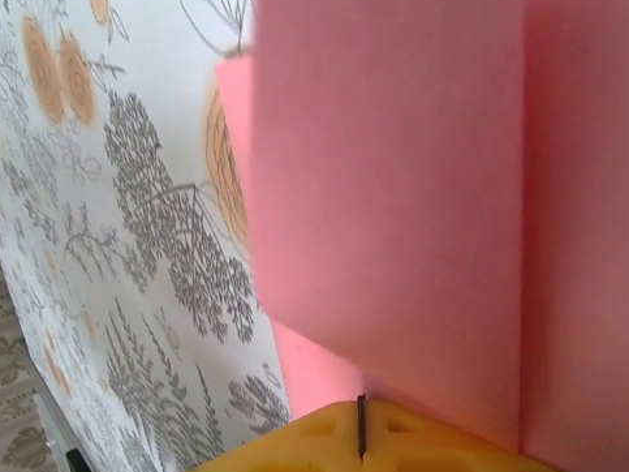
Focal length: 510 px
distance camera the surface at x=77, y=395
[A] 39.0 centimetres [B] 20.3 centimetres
A
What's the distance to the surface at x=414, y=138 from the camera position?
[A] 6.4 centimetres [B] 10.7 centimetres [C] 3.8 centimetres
A
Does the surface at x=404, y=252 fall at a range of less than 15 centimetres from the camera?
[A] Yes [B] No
A
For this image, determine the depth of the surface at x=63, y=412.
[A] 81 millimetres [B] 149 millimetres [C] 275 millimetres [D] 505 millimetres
D
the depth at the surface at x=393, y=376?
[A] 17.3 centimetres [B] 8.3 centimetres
B
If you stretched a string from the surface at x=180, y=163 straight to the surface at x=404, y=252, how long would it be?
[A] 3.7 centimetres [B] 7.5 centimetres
B
